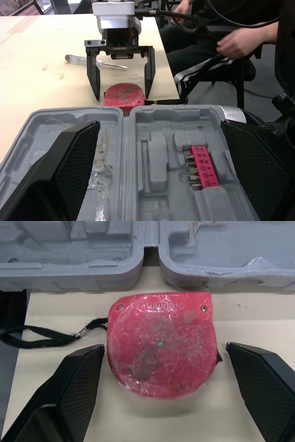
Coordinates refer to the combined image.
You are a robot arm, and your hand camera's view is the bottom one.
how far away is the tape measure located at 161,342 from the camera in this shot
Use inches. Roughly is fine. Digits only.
3
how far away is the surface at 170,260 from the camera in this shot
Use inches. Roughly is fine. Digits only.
4
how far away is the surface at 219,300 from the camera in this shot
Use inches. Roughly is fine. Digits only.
5
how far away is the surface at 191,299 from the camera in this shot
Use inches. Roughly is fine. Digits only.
4
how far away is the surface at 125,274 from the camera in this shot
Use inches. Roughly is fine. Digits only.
4
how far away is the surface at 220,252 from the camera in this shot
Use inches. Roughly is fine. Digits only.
5
